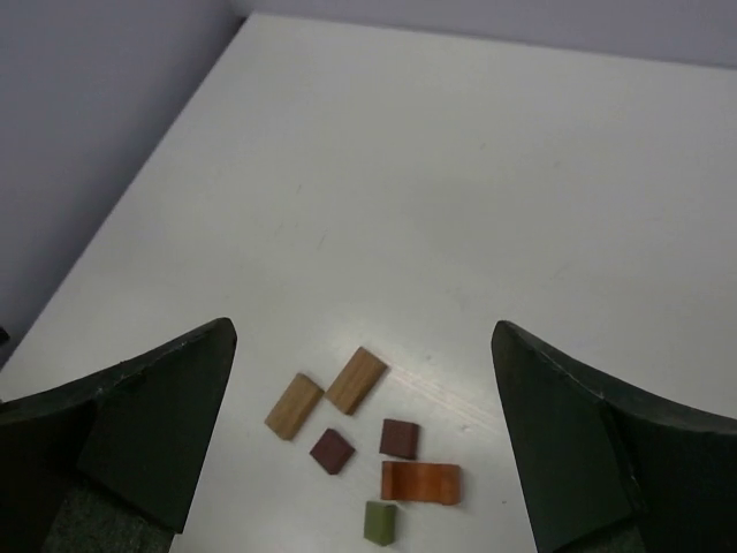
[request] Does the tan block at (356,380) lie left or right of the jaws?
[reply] left
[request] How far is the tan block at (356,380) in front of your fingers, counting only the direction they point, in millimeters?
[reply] 114 mm
